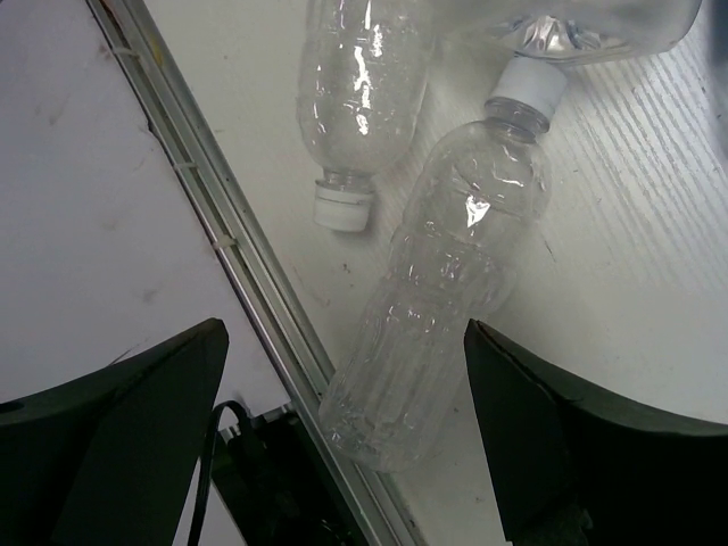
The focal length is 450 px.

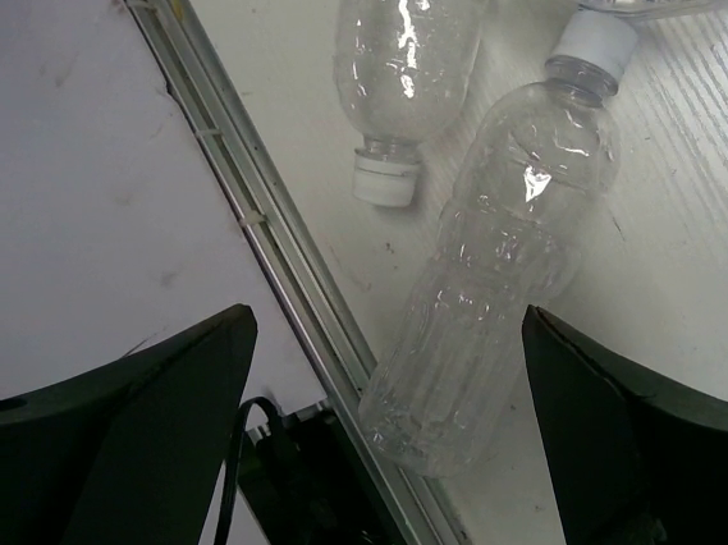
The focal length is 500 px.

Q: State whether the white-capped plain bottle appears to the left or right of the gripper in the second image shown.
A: right
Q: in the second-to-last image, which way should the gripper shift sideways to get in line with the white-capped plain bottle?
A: right
